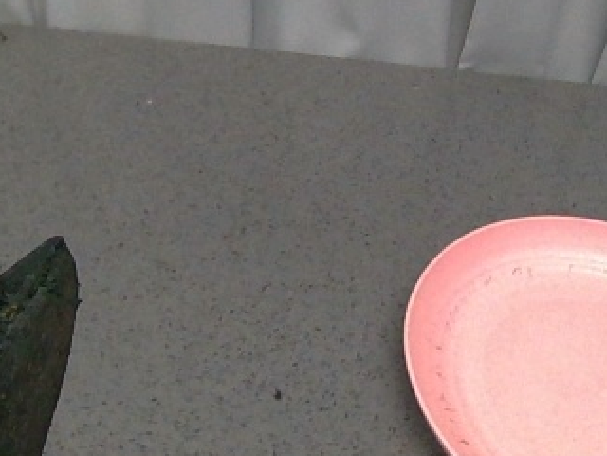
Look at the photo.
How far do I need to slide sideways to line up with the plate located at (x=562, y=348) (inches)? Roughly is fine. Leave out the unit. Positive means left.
-5
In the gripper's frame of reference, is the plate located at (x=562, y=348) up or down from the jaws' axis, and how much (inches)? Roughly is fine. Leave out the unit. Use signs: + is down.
10
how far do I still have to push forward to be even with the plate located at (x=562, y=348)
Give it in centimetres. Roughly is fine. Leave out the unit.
24
